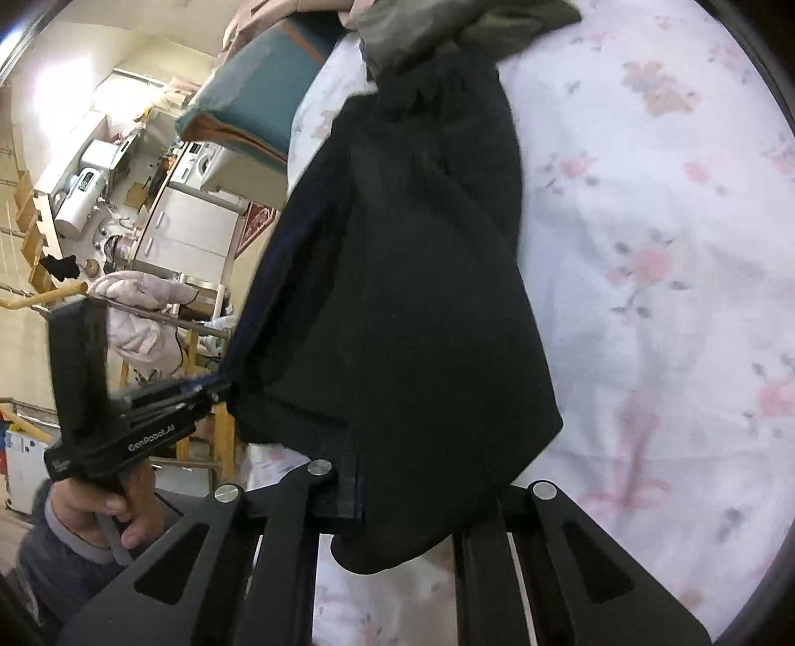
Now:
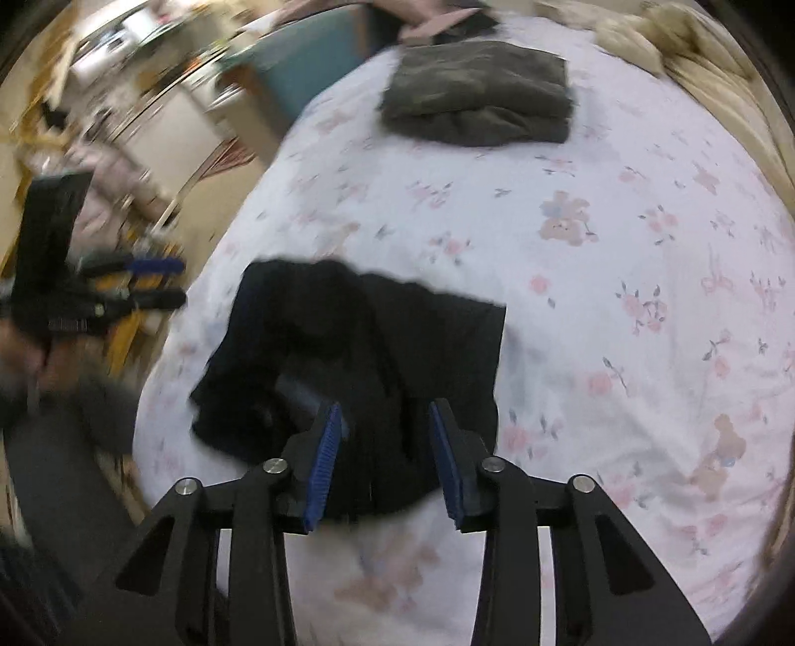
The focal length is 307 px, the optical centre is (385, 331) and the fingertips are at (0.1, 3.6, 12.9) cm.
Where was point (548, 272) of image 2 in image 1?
[692, 153]
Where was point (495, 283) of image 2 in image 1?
[657, 187]
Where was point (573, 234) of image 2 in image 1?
[678, 100]
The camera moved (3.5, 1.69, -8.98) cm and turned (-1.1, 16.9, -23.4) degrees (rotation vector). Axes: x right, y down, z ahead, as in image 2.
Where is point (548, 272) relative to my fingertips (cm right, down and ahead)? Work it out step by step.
Match in image 1: (692, 153)
Lens distortion: too large to triangulate
Depth by eye ≈ 21.3 cm
Right of the camera ≈ 12.7 cm
Down from the camera ≈ -4.6 cm
Offset = (right, down, depth) - fingertips = (12.7, -4.6, 21.3) - (0.1, 3.6, 12.9) = (12.6, -8.2, 8.4) cm
Between the fingers? no
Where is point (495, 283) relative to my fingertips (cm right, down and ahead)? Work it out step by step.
Match in image 1: (657, 187)
Lens distortion: too large to triangulate
Depth by eye ≈ 22.5 cm
Right of the camera ≈ 8.5 cm
Down from the camera ≈ -3.7 cm
Offset = (right, down, depth) - fingertips = (8.5, -3.7, 22.5) - (0.1, 3.6, 12.9) = (8.4, -7.3, 9.6) cm
Between the fingers? no
